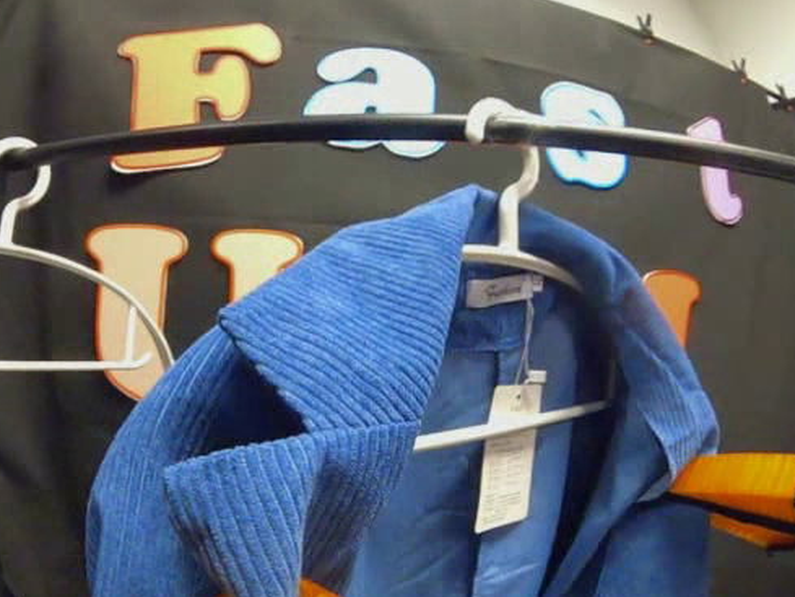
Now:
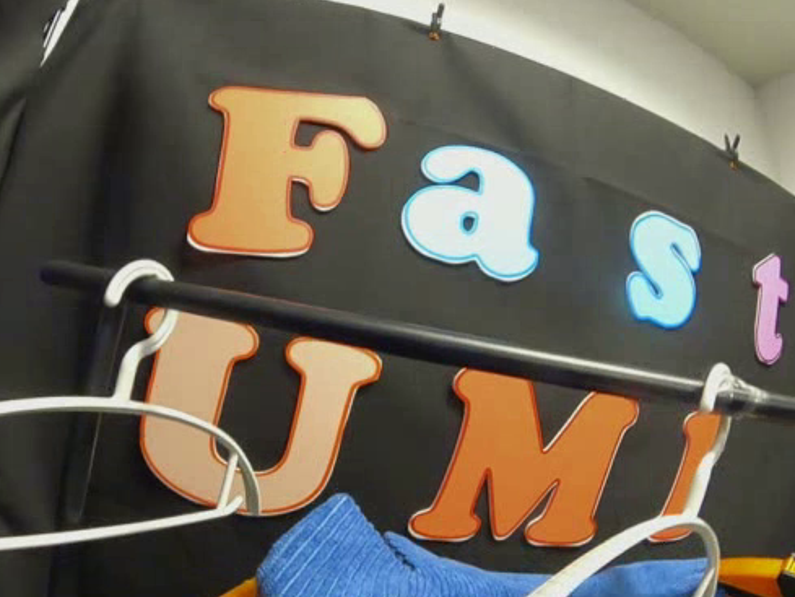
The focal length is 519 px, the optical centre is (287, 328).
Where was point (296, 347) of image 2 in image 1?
[221, 241]
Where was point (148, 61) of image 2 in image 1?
[63, 30]
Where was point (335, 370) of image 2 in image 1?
[259, 256]
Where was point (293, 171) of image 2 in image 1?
[199, 94]
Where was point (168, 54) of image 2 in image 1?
[79, 21]
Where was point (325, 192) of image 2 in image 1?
[230, 106]
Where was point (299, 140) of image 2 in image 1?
[202, 68]
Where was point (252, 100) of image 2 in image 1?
[156, 42]
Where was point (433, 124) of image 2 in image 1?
[325, 35]
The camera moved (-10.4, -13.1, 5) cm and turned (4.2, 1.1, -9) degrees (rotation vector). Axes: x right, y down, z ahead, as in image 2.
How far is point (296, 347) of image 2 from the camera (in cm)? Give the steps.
Same point in image 1: (221, 241)
Lens distortion: too large to triangulate
Depth by eye ~ 71.5 cm
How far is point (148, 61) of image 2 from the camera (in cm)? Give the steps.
Same point in image 1: (63, 30)
Lens distortion: too large to triangulate
Depth by eye ~ 75.8 cm
